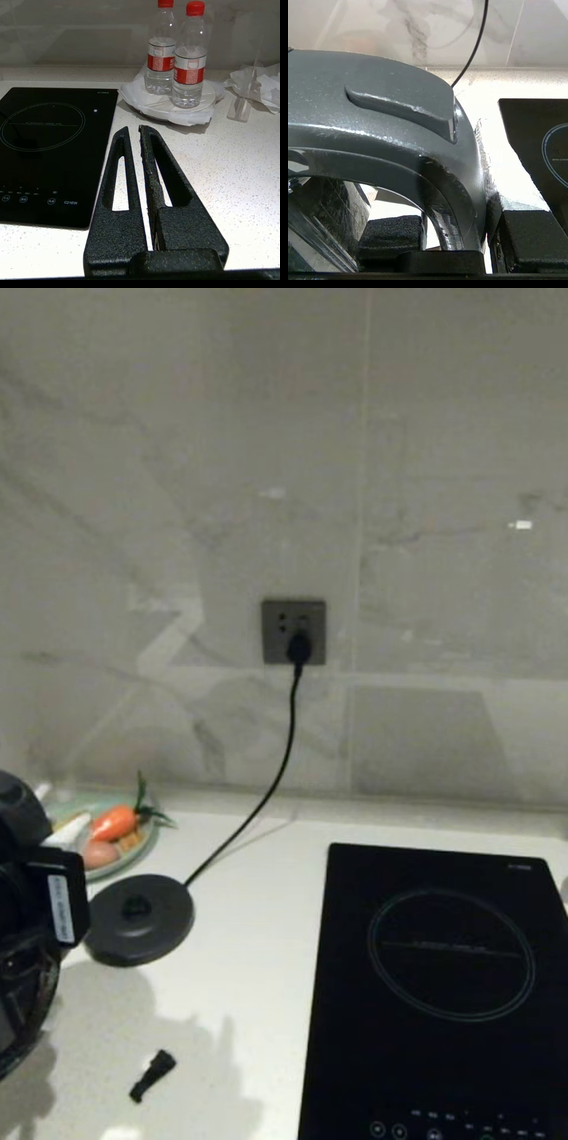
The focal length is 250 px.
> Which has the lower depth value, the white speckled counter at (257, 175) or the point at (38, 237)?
Looks like the point at (38, 237).
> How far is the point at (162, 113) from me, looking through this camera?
The camera is 54.5 cm from the point at (162, 113).
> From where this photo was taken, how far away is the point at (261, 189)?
The depth is 43.5 cm.
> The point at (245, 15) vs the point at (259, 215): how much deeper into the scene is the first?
Around 23.8 cm, I think.
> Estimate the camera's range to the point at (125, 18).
It's about 63.6 cm away.
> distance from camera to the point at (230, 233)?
36.7 cm from the camera.
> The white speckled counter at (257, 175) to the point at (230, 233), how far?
Approximately 14.2 cm.
